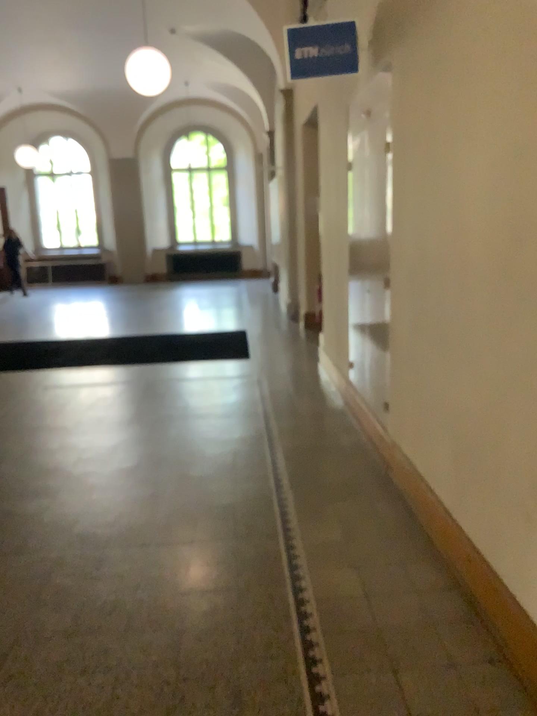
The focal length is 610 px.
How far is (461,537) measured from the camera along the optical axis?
2.33 m

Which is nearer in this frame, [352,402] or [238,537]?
[238,537]

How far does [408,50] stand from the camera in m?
2.75

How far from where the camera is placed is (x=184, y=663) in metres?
2.03

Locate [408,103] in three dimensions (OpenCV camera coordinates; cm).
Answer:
(65, -113, 279)

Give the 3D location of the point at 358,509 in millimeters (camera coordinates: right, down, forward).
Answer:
(457, 801, 3061)

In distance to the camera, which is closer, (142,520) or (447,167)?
(447,167)

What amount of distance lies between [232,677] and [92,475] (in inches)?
75.3

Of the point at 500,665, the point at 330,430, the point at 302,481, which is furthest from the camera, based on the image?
the point at 330,430

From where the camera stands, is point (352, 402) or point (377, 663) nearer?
point (377, 663)

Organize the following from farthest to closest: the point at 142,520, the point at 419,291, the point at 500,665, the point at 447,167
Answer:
the point at 142,520, the point at 419,291, the point at 447,167, the point at 500,665

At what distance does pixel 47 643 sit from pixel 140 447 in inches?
76.1

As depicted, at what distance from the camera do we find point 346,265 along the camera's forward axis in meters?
3.97

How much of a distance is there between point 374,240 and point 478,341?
67.6 inches

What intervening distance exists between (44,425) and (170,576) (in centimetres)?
243

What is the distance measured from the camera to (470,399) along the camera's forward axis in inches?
88.3

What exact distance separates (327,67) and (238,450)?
2.39 m

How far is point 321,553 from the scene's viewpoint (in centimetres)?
265

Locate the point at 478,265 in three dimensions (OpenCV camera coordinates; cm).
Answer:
(73, -29, 210)

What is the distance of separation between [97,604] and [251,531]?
786 mm

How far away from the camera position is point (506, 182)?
183 cm

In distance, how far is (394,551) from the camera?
8.71 feet

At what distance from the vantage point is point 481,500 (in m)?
2.15
